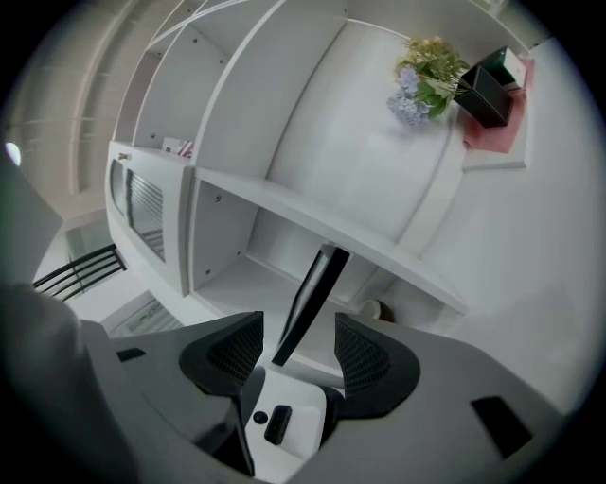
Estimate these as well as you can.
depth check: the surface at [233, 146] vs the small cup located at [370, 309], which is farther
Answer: small cup located at [370, 309]
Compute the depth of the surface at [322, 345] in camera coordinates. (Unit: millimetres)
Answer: 300
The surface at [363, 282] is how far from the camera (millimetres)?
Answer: 442
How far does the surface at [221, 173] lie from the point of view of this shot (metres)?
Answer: 0.197
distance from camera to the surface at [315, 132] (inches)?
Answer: 13.2
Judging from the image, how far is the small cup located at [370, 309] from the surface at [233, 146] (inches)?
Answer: 19.1
